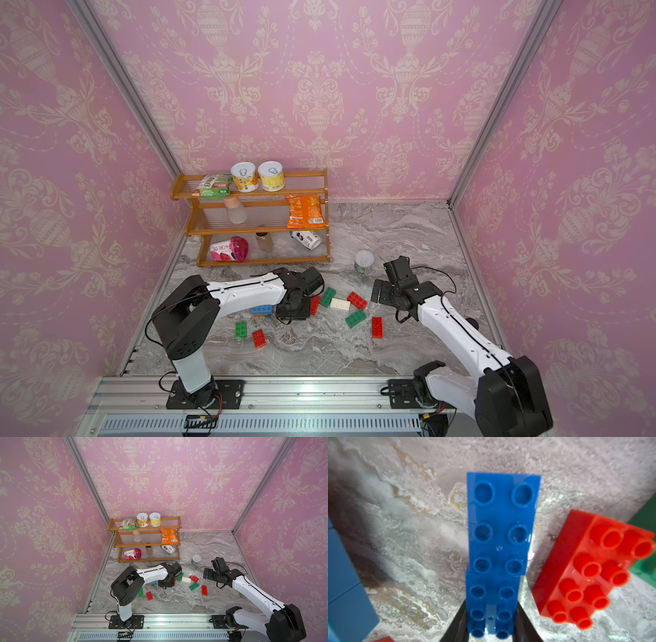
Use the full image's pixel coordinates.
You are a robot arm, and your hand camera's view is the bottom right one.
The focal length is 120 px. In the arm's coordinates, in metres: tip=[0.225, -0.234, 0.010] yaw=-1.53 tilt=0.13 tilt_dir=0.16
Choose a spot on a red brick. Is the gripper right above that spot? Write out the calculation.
Red brick: pixel (585, 575)
Going straight down, the gripper lands at: (491, 602)
Offset right in the picture ≈ 0.049 m
Offset up in the picture ≈ 0.043 m
Picture right, in the arm's axes = (cos(yaw), sin(yaw)) = (cos(-1.53), sin(-1.53)) = (0.041, -0.999)
Picture up, in the arm's axes = (-sin(yaw), cos(yaw)) = (0.999, 0.041)
Move = offset right × picture right + offset up × picture up = 0.049 × (0.041, -0.999) + 0.043 × (0.999, 0.041) = (0.045, -0.047) m
Target = tip + move = (0.225, -0.234) + (0.045, -0.047) = (0.270, -0.281) m
Length of the move = √(0.045² + (-0.047)²) = 0.065 m
Lined up (within 0.02 m)? 0.065 ≥ 0.02, so no
